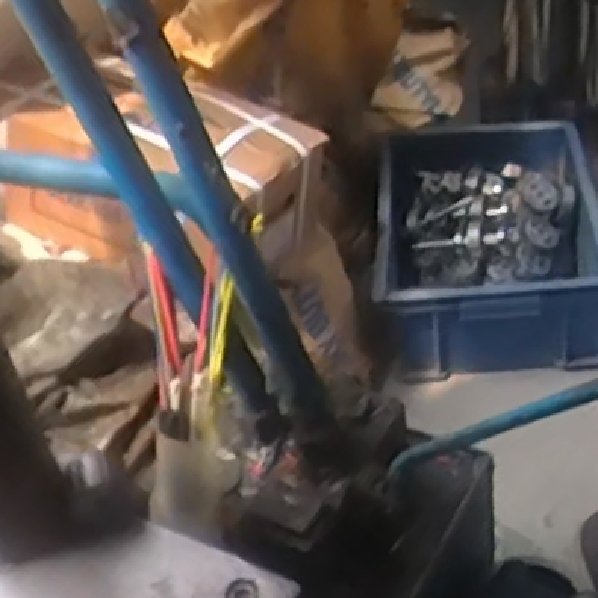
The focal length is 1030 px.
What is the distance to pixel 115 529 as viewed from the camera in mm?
631

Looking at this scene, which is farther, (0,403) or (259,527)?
(259,527)

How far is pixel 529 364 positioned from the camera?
1.274 meters

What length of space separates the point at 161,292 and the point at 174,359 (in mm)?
46

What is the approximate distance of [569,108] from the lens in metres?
1.474

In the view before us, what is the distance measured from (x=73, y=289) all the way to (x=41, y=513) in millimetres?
322

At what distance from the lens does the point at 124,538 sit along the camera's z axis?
24.93 inches

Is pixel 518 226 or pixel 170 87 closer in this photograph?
pixel 170 87

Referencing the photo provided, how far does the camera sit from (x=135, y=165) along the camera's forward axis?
666 millimetres

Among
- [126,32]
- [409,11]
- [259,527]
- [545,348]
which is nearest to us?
[126,32]

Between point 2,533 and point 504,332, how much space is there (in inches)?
30.59

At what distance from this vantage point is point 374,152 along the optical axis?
4.587 feet

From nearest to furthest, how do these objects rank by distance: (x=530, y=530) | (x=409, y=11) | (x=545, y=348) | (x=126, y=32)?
(x=126, y=32) < (x=530, y=530) < (x=545, y=348) < (x=409, y=11)

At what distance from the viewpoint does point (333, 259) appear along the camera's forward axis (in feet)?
3.939

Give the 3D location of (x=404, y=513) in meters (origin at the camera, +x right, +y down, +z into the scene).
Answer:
(0.086, 0.174, 0.822)

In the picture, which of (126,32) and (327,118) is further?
(327,118)

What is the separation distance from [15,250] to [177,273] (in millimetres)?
514

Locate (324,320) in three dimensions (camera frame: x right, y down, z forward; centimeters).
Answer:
(3.0, 2.5, 119.4)

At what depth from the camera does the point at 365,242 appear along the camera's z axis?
4.555ft

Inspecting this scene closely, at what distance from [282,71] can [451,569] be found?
2.212 feet

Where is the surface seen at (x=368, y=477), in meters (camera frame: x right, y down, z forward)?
(0.052, 0.134, 0.766)

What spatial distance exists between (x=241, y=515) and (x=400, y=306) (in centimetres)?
56.0

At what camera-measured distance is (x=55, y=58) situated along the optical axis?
0.622 meters
